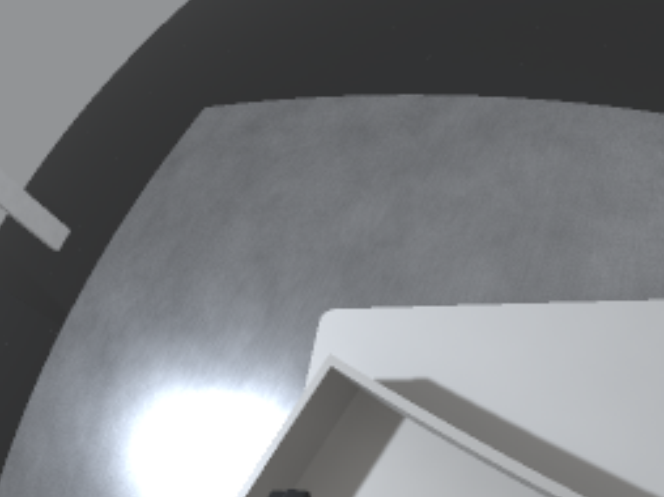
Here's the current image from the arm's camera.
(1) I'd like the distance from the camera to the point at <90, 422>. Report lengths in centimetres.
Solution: 39 centimetres or so.
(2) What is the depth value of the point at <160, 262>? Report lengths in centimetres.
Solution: Maybe 47 centimetres.
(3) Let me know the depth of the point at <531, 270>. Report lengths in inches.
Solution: 11 inches or so.
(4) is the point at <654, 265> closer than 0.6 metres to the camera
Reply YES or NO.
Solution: YES
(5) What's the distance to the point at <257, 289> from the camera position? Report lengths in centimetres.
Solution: I'd say 38 centimetres.
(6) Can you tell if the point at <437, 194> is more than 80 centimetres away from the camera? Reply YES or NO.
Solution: NO
